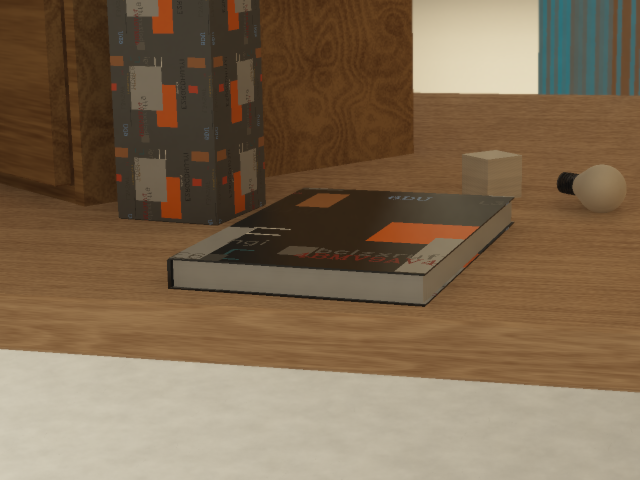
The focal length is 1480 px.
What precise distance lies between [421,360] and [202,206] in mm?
255

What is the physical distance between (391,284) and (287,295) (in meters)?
0.055

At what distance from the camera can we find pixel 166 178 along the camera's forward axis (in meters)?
0.917

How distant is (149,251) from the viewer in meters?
0.845

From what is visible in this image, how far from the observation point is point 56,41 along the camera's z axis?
967 millimetres

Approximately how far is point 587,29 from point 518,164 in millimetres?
5170

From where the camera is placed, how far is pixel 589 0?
595.3 centimetres

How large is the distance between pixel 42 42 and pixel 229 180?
6.39 inches

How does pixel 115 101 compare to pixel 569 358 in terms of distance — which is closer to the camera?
pixel 569 358

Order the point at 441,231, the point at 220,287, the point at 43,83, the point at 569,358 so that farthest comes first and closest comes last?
the point at 43,83 → the point at 441,231 → the point at 220,287 → the point at 569,358

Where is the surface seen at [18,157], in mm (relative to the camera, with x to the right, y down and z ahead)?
(-208, -57, 1018)

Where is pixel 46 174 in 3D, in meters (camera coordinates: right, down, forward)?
(-0.183, -0.044, 0.990)

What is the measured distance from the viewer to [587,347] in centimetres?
67.5

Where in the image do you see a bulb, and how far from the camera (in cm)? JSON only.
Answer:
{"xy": [595, 187], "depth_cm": 90.5}

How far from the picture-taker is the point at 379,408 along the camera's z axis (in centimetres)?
269.6

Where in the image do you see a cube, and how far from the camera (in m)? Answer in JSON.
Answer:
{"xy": [492, 174], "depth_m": 0.961}

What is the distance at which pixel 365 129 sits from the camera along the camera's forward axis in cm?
112.5

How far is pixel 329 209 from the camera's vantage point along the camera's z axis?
869 mm

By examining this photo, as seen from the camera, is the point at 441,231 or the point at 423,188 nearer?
the point at 441,231
